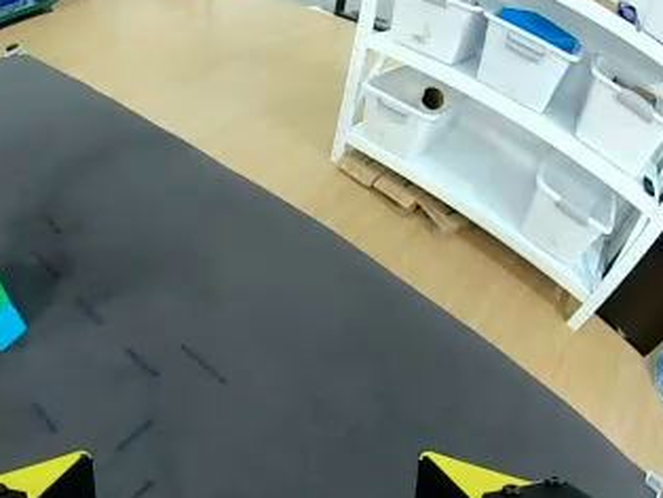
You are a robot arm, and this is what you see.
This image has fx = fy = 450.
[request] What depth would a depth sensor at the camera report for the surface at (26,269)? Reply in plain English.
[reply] I'd say 33.2cm.
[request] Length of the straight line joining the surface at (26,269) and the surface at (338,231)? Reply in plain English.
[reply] About 119.3cm, straight-line.
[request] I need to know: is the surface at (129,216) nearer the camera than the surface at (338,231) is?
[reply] Yes.
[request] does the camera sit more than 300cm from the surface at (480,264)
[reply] No.
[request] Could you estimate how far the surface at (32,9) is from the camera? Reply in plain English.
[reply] Around 248.8cm.
